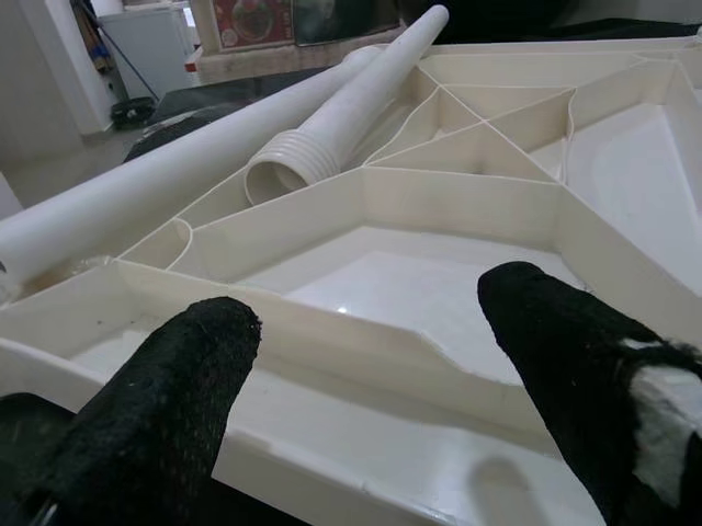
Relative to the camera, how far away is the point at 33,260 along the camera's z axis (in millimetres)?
175

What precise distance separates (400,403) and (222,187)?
0.495 ft

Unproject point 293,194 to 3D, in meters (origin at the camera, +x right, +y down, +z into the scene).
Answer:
(-0.032, -0.034, 0.226)

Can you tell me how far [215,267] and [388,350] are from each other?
10.8cm

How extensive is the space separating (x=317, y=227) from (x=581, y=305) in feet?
0.582

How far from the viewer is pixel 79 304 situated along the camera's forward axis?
189 millimetres

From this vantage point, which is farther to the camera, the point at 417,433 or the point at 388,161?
the point at 388,161

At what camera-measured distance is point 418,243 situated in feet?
0.776

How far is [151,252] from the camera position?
0.679ft

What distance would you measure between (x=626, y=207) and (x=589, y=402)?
0.199 meters

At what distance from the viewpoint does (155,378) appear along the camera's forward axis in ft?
0.218

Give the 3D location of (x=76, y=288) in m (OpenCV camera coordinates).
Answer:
(-0.116, 0.011, 0.185)

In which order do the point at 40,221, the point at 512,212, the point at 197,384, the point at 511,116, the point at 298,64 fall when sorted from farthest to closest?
the point at 298,64, the point at 511,116, the point at 512,212, the point at 40,221, the point at 197,384

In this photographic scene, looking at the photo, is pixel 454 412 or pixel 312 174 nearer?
pixel 454 412

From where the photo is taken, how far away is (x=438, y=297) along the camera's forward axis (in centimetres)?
20.0

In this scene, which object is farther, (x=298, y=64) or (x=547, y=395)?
(x=298, y=64)

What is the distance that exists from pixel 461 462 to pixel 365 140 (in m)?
0.266

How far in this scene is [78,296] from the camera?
7.36 inches

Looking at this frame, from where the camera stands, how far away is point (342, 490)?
100mm

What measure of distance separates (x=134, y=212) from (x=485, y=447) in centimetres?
17.9

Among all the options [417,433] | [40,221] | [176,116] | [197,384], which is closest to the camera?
[197,384]

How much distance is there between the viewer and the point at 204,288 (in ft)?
0.579

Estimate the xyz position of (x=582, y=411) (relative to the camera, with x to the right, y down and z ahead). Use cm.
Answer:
(3.5, 2.3, 7.0)
